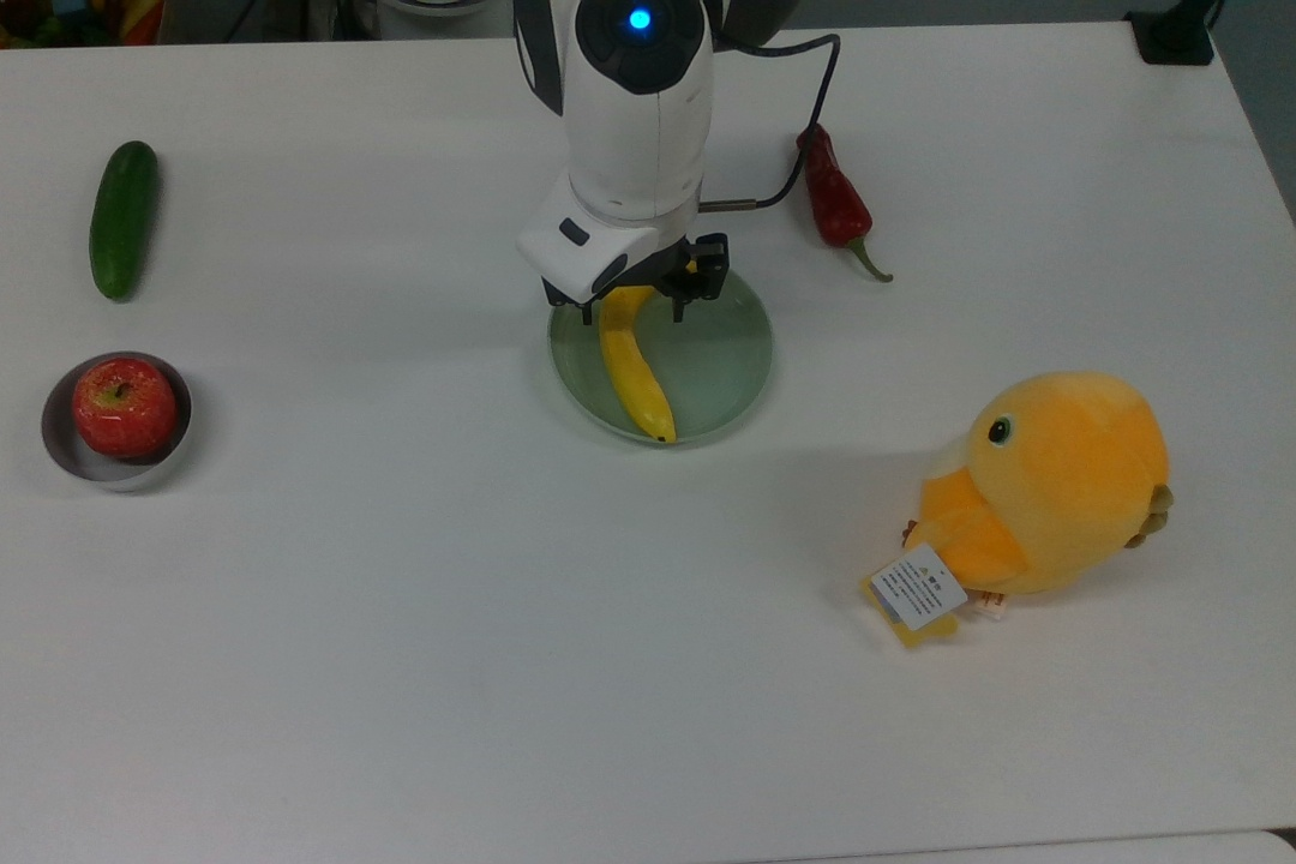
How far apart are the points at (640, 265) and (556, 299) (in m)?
0.118
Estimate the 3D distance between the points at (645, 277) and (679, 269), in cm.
5.2
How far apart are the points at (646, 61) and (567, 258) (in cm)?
15.7
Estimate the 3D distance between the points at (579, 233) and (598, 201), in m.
0.029
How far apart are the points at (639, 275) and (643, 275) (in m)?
0.004
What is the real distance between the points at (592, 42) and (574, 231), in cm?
14.6
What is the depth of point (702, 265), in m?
0.806
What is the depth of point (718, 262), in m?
0.791
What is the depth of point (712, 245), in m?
0.798
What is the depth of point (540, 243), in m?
0.694
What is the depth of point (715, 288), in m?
0.826
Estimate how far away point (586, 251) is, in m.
0.685
